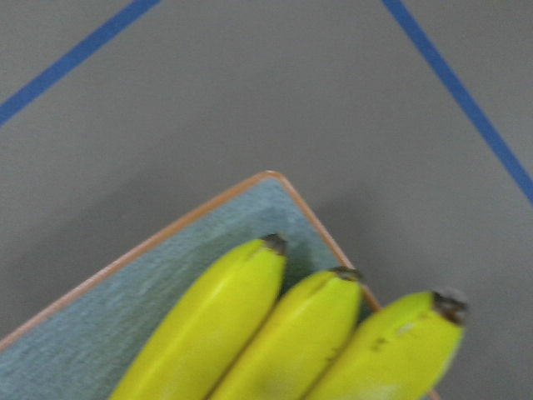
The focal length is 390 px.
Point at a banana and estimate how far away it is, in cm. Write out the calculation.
Position in the image: (204, 332)
Edges: (176, 304), (239, 352)
Apparent span = sqrt((239 - 176)**2 + (352 - 304)**2) = 79 px
Real span ~ 3.4 cm
Distance = focal length * real span / apparent span = 390 * 3.4 / 79 = 16.8 cm
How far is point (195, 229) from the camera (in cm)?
18.5
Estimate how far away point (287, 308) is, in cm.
16.4
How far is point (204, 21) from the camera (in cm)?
24.2
